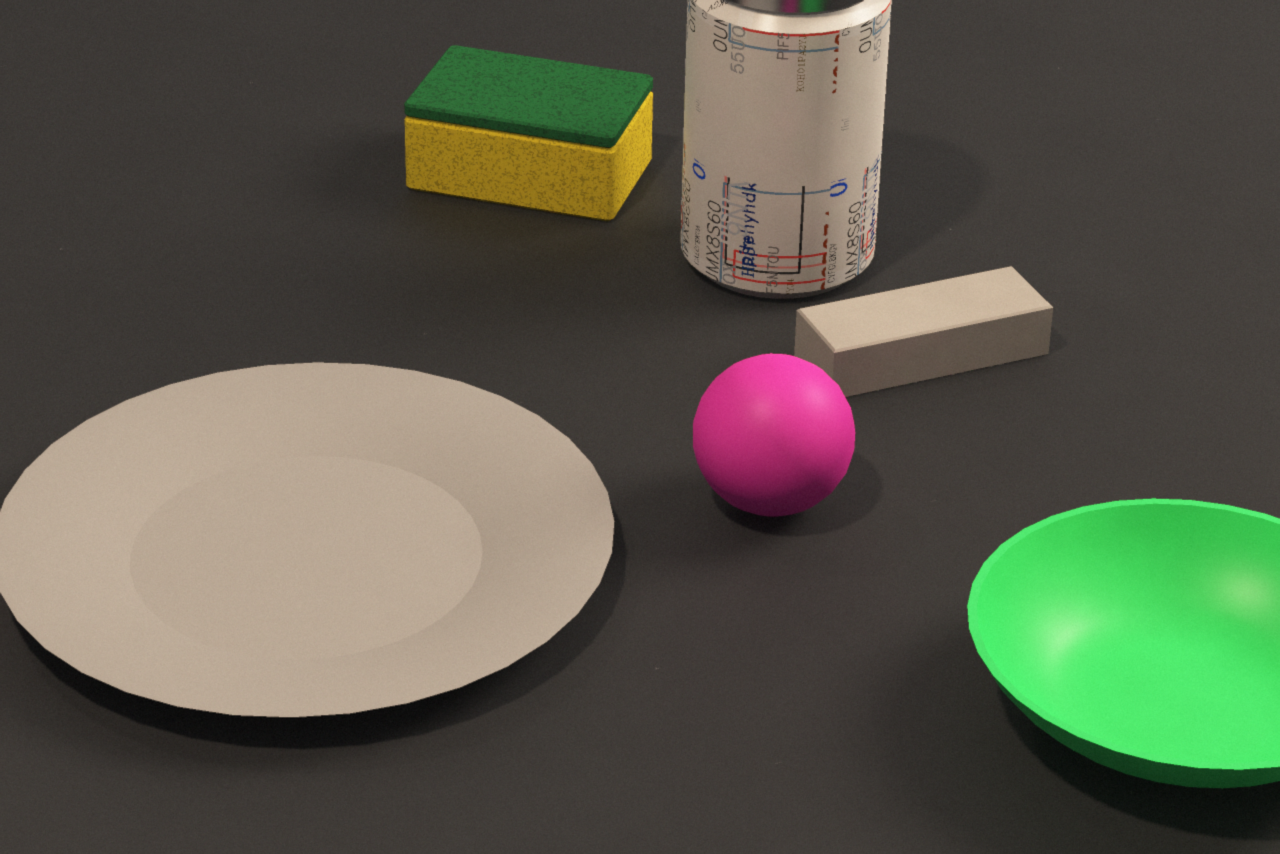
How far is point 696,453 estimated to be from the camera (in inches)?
43.56

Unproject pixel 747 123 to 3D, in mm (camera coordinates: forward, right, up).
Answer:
(1201, 41, 115)

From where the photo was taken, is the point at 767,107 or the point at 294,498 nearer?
the point at 294,498

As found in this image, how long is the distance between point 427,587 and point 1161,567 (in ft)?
0.811

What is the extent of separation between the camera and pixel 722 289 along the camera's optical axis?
125.1 centimetres

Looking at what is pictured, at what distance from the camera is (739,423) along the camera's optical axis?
3.566 ft

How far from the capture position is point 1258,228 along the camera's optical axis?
1300 millimetres

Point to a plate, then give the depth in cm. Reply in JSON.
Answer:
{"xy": [303, 539], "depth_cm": 109.6}

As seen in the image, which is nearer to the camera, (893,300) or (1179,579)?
(1179,579)

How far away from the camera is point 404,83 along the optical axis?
1396 millimetres

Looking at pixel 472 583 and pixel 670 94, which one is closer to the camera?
pixel 472 583

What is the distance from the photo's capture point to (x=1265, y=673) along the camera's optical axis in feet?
3.419

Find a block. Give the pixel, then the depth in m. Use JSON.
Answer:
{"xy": [925, 331], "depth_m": 1.185}

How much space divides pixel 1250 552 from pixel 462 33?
0.517 metres

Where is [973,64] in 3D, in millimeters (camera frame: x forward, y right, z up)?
(1421, 149, 162)

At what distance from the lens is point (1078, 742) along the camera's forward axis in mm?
970

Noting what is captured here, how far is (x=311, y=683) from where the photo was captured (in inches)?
40.00

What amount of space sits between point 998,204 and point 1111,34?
17.5 cm

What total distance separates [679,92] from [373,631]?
0.416 m
